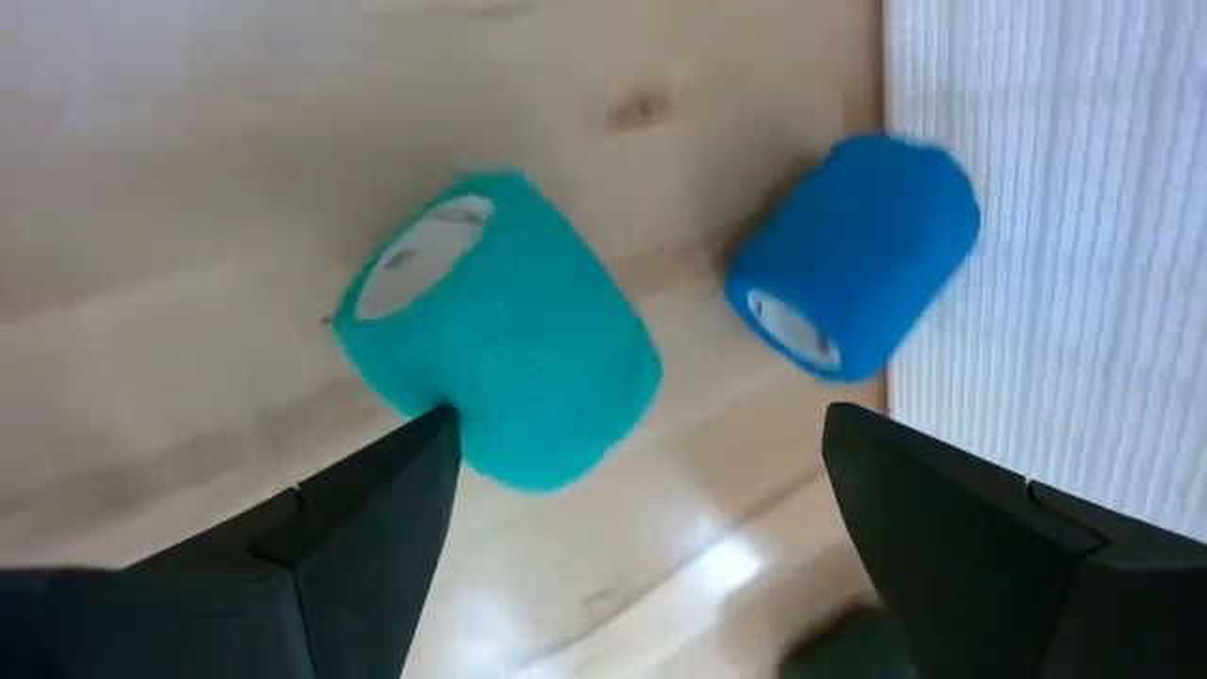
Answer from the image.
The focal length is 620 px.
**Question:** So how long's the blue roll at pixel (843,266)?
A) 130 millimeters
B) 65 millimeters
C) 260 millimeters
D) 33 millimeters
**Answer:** B)

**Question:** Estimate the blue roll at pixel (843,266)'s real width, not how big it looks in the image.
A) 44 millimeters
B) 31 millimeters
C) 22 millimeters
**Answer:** A)

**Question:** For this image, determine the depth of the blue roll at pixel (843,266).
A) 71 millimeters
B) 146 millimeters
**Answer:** B)

